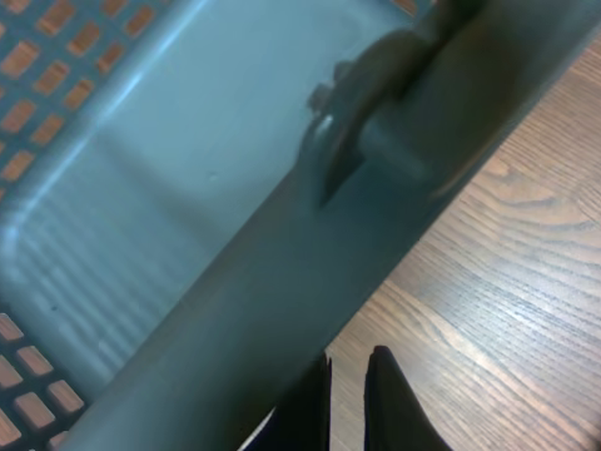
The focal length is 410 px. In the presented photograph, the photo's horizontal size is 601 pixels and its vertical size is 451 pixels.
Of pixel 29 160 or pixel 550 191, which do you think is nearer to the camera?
pixel 550 191

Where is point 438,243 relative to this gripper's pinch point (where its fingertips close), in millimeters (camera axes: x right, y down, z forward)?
(97, -20, 206)

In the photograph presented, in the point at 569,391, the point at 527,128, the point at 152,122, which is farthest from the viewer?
the point at 152,122

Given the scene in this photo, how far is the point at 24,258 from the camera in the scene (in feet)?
1.196

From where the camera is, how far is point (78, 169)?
35.6 centimetres

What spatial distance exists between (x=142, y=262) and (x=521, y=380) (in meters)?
0.302

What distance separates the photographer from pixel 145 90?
13.51 inches

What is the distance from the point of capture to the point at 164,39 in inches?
13.32

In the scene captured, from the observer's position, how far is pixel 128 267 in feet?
1.123

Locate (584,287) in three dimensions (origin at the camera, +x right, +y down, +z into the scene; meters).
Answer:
(0.204, 0.045, 0.273)

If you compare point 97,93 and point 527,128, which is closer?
point 527,128

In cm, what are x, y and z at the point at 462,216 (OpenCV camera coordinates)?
(12.4, -0.7, 29.9)

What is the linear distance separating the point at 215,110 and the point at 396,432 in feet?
1.002

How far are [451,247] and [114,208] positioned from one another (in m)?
0.271

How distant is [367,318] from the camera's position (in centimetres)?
30.7

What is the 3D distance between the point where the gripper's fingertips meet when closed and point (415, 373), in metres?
0.227

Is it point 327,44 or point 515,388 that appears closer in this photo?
point 515,388

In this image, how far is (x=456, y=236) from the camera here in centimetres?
29.9

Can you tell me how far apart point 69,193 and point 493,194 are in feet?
1.129

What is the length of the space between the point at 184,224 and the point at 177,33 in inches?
6.10

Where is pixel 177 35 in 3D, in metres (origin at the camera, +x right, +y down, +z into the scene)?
(-0.099, -0.153, 0.338)

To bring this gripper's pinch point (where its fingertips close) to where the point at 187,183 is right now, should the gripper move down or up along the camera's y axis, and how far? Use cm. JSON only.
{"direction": "up", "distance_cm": 6.7}

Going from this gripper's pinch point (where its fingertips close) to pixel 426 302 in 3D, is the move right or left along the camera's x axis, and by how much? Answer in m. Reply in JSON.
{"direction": "right", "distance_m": 0.086}

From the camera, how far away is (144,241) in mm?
339

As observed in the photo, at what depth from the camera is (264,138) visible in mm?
315

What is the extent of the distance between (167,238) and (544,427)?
0.313 metres

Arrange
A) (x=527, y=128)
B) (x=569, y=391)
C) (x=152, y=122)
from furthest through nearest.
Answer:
(x=152, y=122) > (x=527, y=128) > (x=569, y=391)
